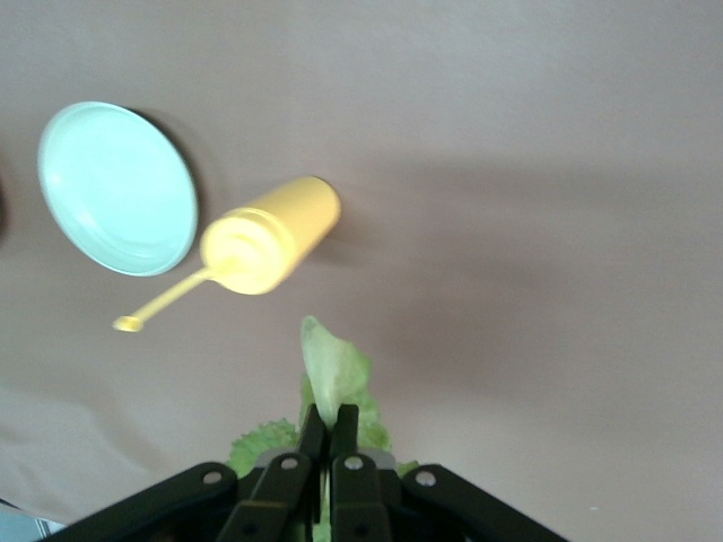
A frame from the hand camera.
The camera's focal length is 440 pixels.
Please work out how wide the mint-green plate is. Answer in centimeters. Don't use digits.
twenty centimetres
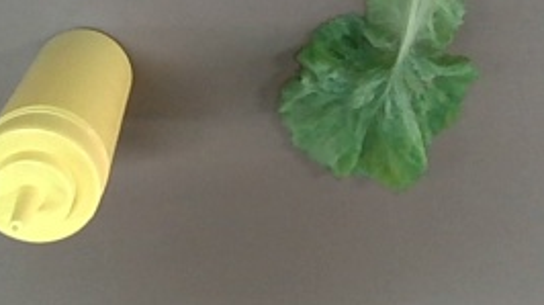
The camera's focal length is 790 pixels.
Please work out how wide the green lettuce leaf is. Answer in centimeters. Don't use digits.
fourteen centimetres
